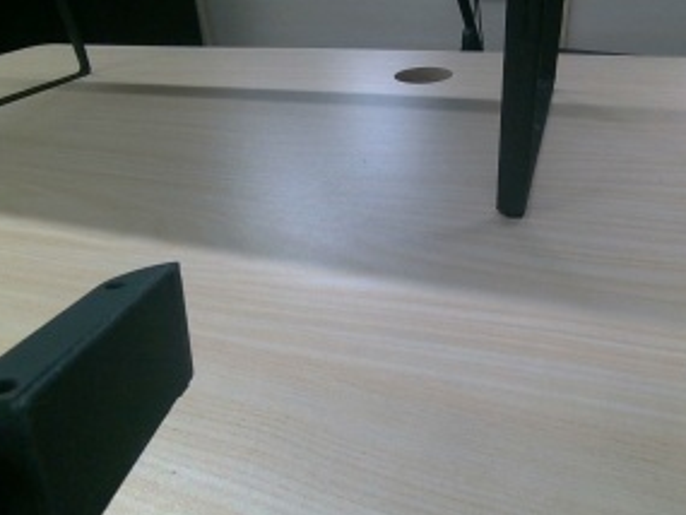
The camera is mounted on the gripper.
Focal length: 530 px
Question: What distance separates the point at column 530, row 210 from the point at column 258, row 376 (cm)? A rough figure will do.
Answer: 17

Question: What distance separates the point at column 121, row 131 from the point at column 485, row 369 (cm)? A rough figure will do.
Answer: 39

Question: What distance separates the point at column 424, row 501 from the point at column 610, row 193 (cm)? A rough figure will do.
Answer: 22

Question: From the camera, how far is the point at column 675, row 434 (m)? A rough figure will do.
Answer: 0.16

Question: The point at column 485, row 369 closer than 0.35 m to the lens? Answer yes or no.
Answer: Yes.

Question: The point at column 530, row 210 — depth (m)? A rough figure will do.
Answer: 0.28

